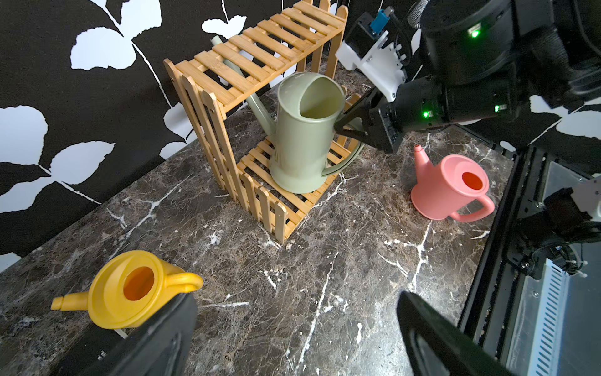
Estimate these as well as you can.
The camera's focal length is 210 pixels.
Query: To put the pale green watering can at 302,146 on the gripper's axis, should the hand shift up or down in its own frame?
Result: down
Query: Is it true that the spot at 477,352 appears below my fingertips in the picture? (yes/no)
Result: yes
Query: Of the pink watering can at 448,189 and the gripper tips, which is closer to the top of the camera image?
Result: the pink watering can at 448,189
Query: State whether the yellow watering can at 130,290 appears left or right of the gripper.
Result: left
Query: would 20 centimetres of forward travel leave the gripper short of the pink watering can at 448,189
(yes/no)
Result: yes
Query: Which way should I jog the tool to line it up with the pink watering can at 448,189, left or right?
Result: right
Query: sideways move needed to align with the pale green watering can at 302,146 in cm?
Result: right by 1.3 centimetres
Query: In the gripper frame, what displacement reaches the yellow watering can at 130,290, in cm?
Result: left by 23.5 centimetres; down by 17.7 centimetres; forward by 14.0 centimetres
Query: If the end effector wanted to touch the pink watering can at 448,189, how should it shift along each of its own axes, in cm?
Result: right by 30.6 centimetres; down by 11.3 centimetres; forward by 30.5 centimetres
